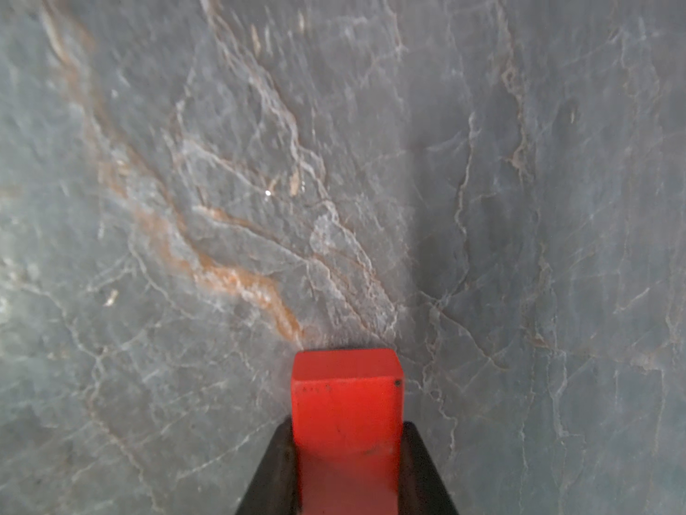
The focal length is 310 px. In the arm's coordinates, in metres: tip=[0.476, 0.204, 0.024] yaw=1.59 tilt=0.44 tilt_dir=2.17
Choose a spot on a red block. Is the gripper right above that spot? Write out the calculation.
Red block: at (347, 387)
Spot straight below the gripper: (350, 449)
Gap right in the image ≈ -0.004 m
Gap up in the image ≈ 0.026 m
Image right, in the arm's axes = (cos(yaw), sin(yaw)) = (cos(1.59), sin(1.59)) = (-0.019, 1.000)
Image up, in the arm's axes = (-sin(yaw), cos(yaw)) = (-1.000, -0.019)
Move = gap right × image right + gap up × image up = -0.004 × (-0.019, 1.000) + 0.026 × (-1.000, -0.019) = (-0.026, -0.004) m
Target = tip + move = (0.476, 0.204) + (-0.026, -0.004) = (0.450, 0.200) m
Length of the move = √((-0.026)² + (-0.004)²) = 0.026 m
Lined up (within 0.02 m)? 0.026 ≥ 0.02, so no
